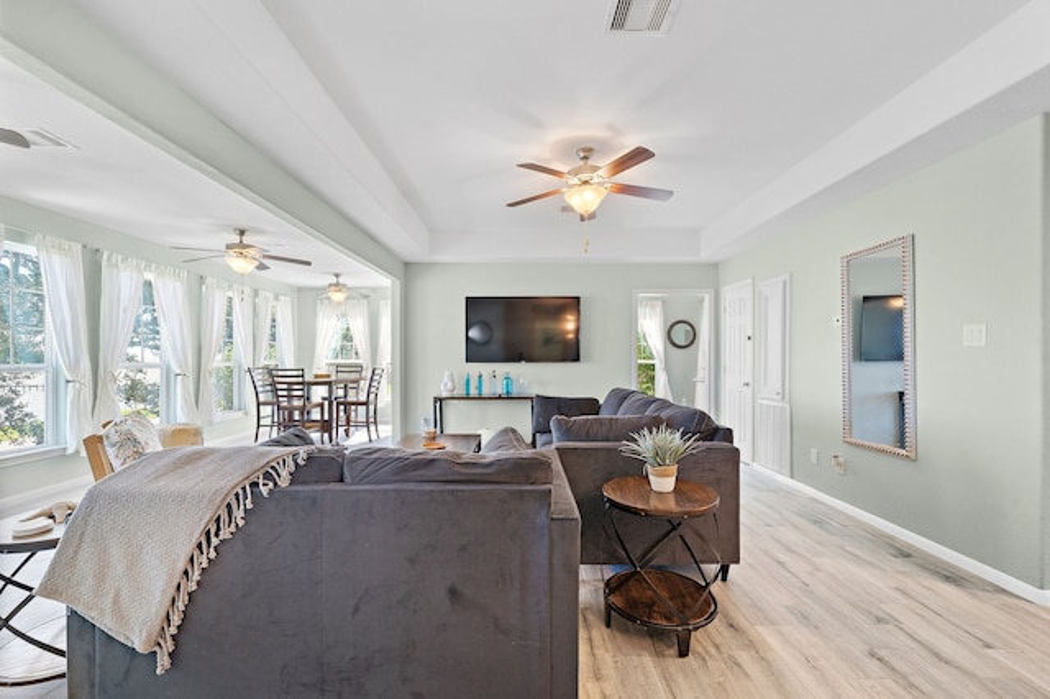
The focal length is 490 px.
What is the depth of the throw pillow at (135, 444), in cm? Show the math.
Edges: (106, 450), (157, 426)
Actual size ≈ 27.0 cm
Size in the image = √((157 - 106)² + (450 - 426)²) = 56 px
Distance from the camera = focal length × actual size / size in the image = 490 × 27.0 / 56 = 236.2 cm
